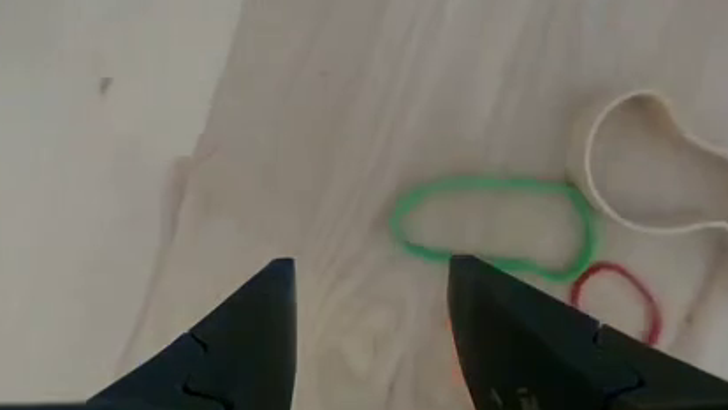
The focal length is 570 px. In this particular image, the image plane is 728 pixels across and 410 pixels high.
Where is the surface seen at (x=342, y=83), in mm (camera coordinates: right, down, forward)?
(-8, -42, 197)

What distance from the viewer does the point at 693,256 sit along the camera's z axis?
0.219 meters

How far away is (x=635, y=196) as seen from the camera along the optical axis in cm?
21.3

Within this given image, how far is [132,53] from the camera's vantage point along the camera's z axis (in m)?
0.189

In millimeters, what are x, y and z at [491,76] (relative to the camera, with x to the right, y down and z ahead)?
(44, -45, 201)

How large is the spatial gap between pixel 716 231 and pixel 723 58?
0.062 meters

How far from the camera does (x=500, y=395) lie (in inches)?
3.39

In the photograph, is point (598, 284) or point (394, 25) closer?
point (394, 25)

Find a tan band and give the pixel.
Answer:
[663,169]

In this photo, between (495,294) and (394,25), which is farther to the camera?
(394,25)

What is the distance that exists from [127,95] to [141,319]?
0.270 ft

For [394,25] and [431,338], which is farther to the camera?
[431,338]

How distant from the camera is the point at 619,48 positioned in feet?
0.664

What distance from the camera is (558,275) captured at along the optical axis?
0.710 feet

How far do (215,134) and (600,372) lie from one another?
0.523 ft

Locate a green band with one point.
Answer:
(491,226)

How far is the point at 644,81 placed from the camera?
0.673 ft

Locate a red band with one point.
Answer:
(614,300)

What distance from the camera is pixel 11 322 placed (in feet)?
0.668

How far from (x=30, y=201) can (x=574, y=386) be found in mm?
195
